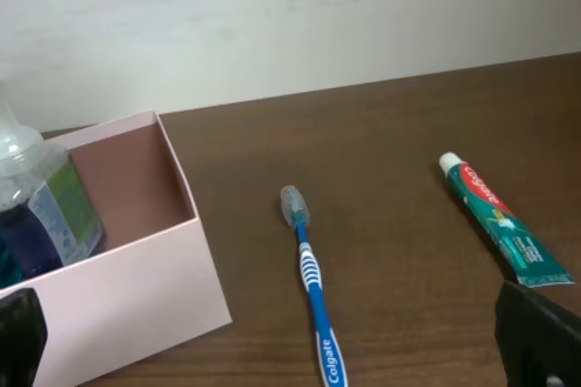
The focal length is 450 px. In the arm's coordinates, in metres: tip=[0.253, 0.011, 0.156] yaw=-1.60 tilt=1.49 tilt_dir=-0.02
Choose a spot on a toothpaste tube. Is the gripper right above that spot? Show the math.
Toothpaste tube: at (539, 272)
Where the gripper would land: below the picture
Error right in the picture ~ 0.152 m
Error up in the picture ~ 0.141 m
Picture right, in the arm's axes = (cos(yaw), sin(yaw)) = (cos(-1.60), sin(-1.60)) = (-0.029, -1.000)
Picture up, in the arm's axes = (-sin(yaw), cos(yaw)) = (1.000, -0.029)
Move = error right * picture right + error up * picture up = 0.152 * (-0.029, -1.000) + 0.141 * (1.000, -0.029) = (0.137, -0.156) m
New position = tip + move = (0.253, 0.011) + (0.137, -0.156) = (0.390, -0.145) m
Length of the move = sqrt(0.137**2 + (-0.156)**2) = 0.208 m
Lined up (within 0.02 m)? 0.208 >= 0.02, so no
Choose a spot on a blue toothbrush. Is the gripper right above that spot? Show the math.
Blue toothbrush: at (296, 214)
Where the gripper would land: below the picture
Error right in the picture ~ 0.004 m
Error up in the picture ~ 0.226 m
Picture right, in the arm's axes = (cos(yaw), sin(yaw)) = (cos(-1.60), sin(-1.60)) = (-0.029, -1.000)
Picture up, in the arm's axes = (-sin(yaw), cos(yaw)) = (1.000, -0.029)
Move = error right * picture right + error up * picture up = 0.004 * (-0.029, -1.000) + 0.226 * (1.000, -0.029) = (0.226, -0.011) m
New position = tip + move = (0.253, 0.011) + (0.226, -0.011) = (0.479, 0.000) m
Length of the move = sqrt(0.226**2 + (-0.011)**2) = 0.226 m
Lined up (within 0.02 m)? 0.226 >= 0.02, so no
